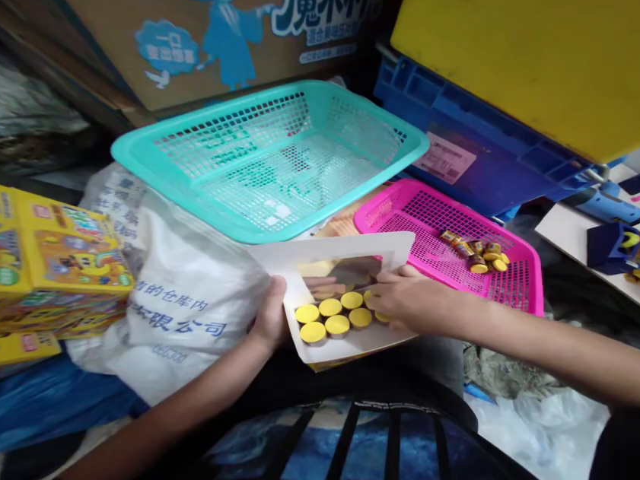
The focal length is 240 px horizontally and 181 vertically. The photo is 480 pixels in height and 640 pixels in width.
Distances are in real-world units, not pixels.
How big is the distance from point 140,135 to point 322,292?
0.331m

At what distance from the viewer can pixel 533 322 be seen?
0.576 ft

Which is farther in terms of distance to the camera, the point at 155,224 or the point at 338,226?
the point at 338,226

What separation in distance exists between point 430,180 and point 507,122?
218 mm

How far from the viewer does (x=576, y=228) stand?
1.609 feet

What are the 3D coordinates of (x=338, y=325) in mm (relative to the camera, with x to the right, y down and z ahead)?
(26, 150, 313)

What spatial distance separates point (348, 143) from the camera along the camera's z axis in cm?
45.8

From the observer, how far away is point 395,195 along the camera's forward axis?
1.595 ft

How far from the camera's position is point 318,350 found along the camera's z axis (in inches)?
12.84

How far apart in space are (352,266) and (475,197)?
1.096 ft

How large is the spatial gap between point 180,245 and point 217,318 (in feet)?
0.434

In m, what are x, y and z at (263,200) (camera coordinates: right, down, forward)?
(-0.083, -0.080, 0.398)

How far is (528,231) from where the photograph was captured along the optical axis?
70.8 cm

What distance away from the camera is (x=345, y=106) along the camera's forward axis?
0.417 metres

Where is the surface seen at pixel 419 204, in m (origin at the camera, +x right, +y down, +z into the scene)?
(0.220, -0.104, 0.498)

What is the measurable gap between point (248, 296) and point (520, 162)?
476mm

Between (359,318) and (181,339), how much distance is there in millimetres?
221

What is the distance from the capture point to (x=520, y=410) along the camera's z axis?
509 mm

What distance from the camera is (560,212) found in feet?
1.679
